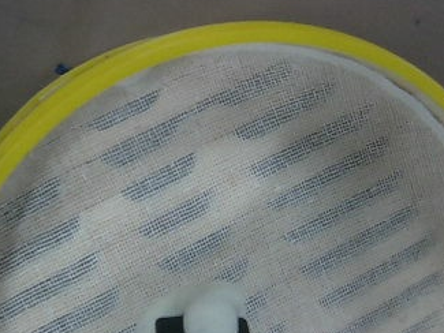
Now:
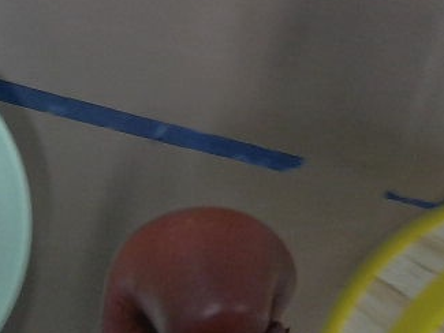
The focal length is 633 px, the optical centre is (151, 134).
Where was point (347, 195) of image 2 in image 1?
out of view
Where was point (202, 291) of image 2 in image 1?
out of view
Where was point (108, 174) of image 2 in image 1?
out of view
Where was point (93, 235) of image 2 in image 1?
out of view
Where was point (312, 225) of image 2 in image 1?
out of view
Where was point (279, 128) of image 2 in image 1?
out of view
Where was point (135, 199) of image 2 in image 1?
out of view
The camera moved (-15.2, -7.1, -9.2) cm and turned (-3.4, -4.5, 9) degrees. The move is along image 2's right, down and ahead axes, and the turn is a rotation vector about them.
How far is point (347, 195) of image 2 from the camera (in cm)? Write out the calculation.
In image 1: out of view, so can't triangulate
Depth ≈ 34.4 cm
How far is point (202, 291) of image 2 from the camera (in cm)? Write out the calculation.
In image 1: out of view, so can't triangulate
Depth ≈ 15.3 cm
